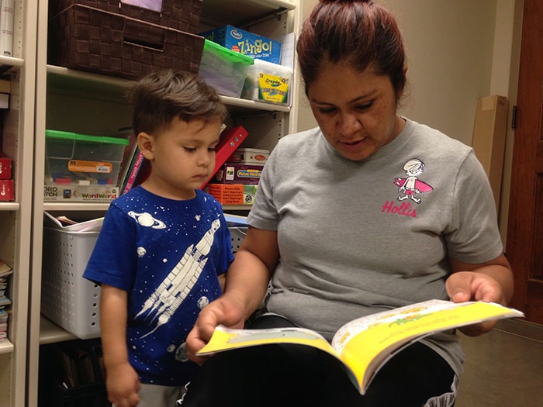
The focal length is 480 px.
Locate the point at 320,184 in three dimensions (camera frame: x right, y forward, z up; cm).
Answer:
(10, 97, 4)

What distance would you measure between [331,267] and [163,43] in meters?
0.84

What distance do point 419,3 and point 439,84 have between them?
461 mm

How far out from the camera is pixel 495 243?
0.87 metres

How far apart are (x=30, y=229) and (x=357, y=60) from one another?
902 mm

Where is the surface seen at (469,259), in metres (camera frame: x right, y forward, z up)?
(0.36, 0.88, -0.10)

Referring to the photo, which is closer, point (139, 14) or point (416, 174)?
point (416, 174)

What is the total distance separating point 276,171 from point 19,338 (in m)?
0.77

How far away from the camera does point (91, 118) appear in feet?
5.55

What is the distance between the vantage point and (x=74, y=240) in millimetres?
1190

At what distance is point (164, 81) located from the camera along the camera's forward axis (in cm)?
102

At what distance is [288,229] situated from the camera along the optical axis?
0.96 metres

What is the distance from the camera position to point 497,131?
2785 mm

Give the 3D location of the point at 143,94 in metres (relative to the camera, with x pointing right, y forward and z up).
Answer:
(-0.27, 1.01, 0.23)

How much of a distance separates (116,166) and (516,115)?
2.32 metres

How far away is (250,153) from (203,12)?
22.6 inches

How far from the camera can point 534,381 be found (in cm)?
182

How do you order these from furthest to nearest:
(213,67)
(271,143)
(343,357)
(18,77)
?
(271,143) → (213,67) → (18,77) → (343,357)

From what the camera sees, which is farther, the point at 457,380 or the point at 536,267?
the point at 536,267

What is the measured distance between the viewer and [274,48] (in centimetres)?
177

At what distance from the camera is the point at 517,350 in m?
2.14

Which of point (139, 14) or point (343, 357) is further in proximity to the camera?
point (139, 14)

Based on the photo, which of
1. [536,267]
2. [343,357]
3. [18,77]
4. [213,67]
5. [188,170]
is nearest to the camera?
[343,357]
